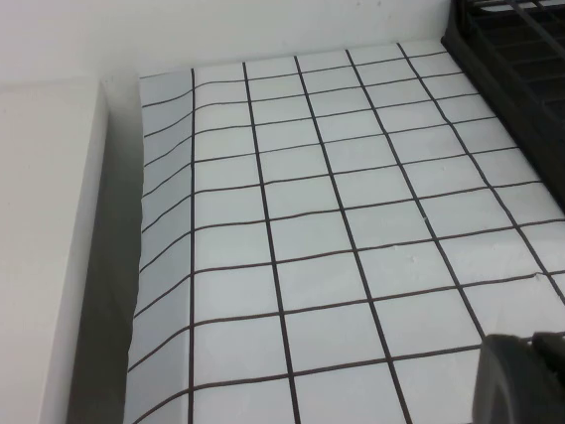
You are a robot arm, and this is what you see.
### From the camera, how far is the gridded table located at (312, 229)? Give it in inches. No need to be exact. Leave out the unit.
16

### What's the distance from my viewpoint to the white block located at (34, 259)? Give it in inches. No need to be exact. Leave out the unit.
16

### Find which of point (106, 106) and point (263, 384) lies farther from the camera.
point (106, 106)

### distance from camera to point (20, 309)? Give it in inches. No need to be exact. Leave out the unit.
15

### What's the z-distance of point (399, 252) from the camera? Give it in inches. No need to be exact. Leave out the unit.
15

